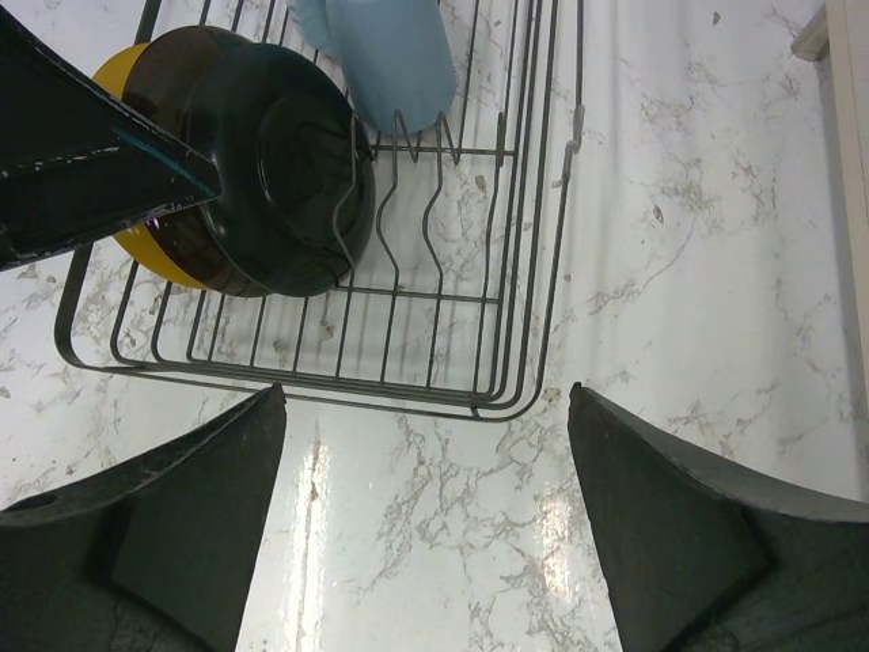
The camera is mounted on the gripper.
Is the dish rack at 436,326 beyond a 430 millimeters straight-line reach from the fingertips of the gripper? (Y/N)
N.

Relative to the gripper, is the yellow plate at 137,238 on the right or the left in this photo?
Left.

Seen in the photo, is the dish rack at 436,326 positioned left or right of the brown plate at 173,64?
Right.

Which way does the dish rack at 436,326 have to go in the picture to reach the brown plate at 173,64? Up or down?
Up.

